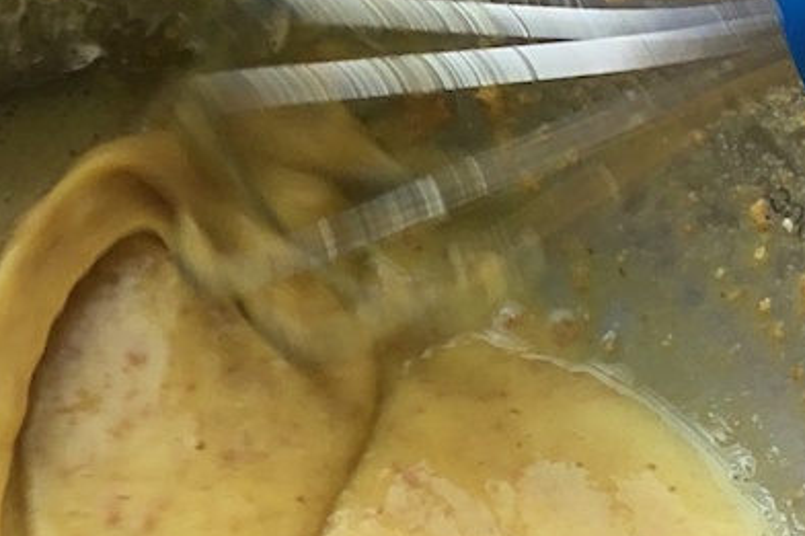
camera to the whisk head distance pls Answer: 364 millimetres
